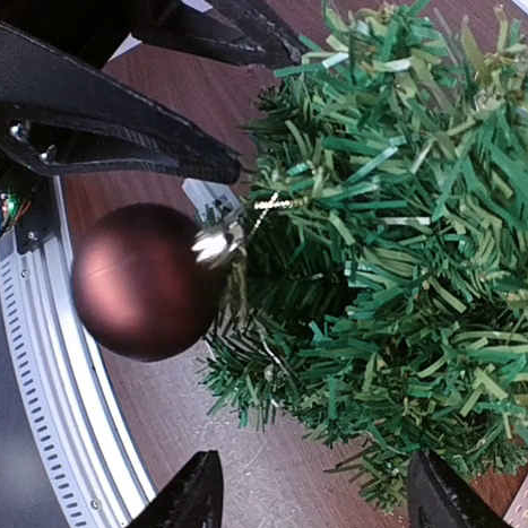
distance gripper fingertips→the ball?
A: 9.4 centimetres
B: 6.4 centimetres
B
